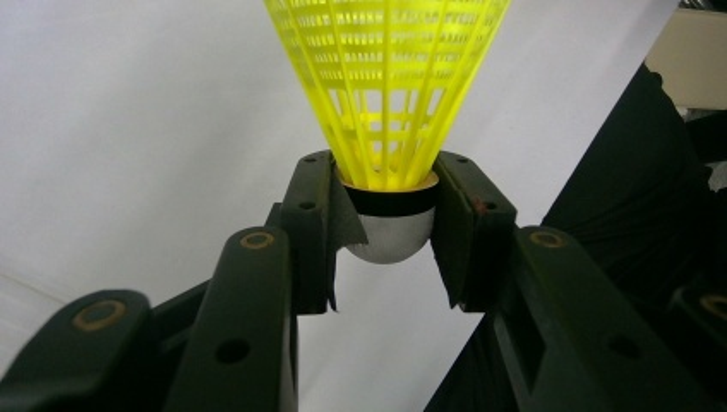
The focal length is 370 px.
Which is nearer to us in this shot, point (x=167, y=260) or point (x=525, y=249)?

Point (x=525, y=249)

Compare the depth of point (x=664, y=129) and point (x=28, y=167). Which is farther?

Point (x=664, y=129)

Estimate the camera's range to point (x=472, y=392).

11.0 in

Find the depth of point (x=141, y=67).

6.6 in

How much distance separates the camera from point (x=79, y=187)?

6.6 in

